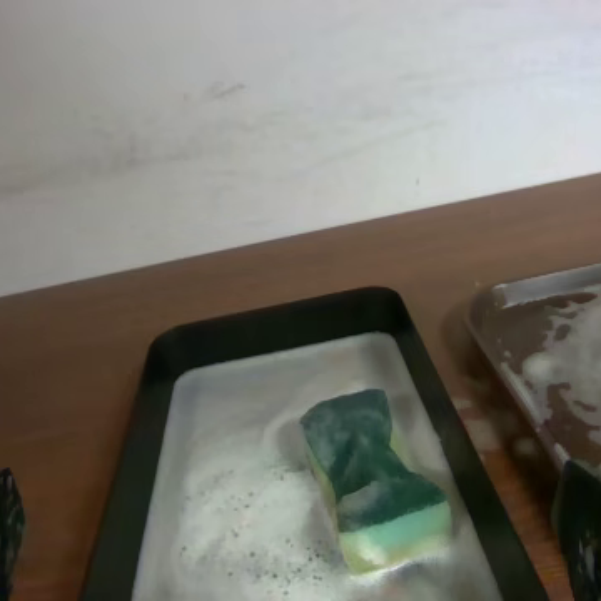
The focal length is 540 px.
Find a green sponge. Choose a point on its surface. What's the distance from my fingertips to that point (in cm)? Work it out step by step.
Where the fingertips would meet: at (286, 493), depth ≈ 9.5 cm
Green sponge: at (388, 508), depth ≈ 24.7 cm
Forward = object depth − fingertip depth = 24.7 − 9.5 = 15.2 cm
Right of the fingertips ≈ 4.5 cm
Down from the fingertips ≈ 6.1 cm
Total distance = √(forward² + right² + down²) = √(15.2² + 4.5² + 6.1²) = 17.0 cm
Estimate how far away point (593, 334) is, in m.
0.37
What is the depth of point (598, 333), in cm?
37.0
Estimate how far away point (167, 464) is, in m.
0.34
